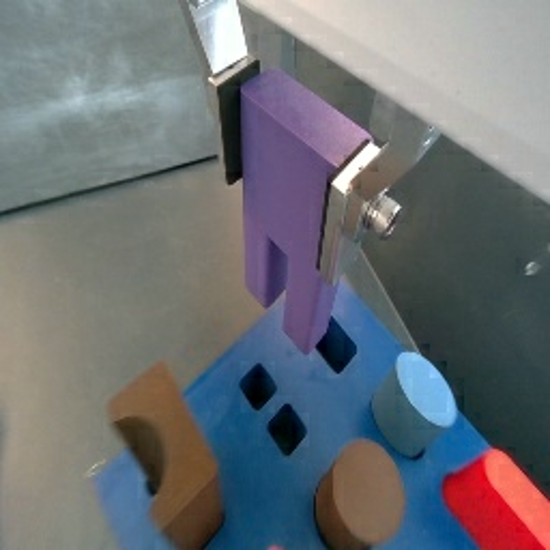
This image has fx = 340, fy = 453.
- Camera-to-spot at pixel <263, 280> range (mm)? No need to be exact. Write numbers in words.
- One hundred ninety-one millimetres.
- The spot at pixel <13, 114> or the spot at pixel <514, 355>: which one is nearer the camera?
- The spot at pixel <514, 355>.
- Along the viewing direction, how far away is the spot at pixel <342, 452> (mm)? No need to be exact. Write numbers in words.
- One hundred ninety-three millimetres.
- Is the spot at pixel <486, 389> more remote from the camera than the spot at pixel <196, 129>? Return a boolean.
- False
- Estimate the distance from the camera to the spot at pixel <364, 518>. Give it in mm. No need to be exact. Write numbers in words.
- One hundred seventy-eight millimetres.
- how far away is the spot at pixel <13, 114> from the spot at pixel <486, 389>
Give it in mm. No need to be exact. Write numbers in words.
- Five hundred twenty-one millimetres.
